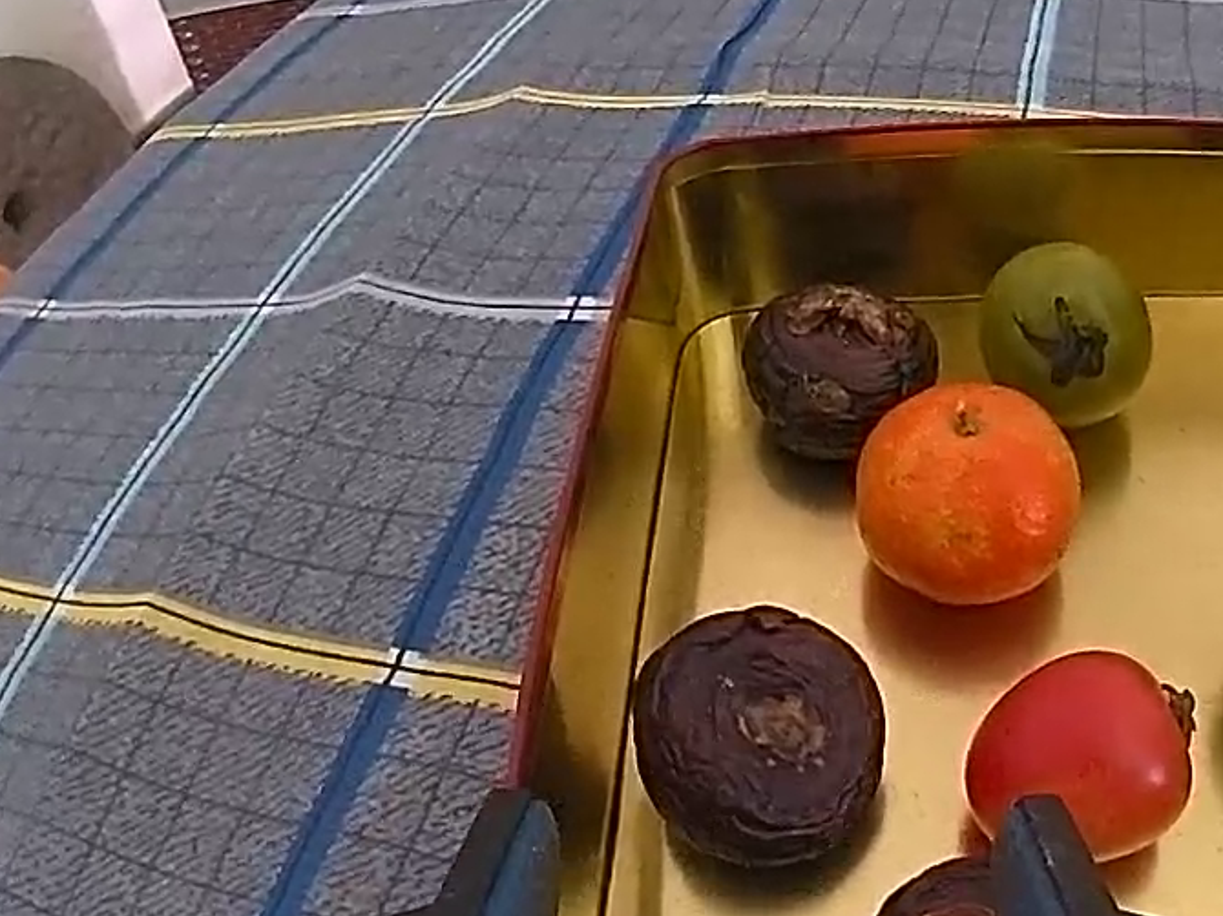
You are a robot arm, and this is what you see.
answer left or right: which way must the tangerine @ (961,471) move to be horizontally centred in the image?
left

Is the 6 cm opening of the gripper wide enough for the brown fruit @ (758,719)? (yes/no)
Yes

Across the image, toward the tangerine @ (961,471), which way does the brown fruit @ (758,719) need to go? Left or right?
right

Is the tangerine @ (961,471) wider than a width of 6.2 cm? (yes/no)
No

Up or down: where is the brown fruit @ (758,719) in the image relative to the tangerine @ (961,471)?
down

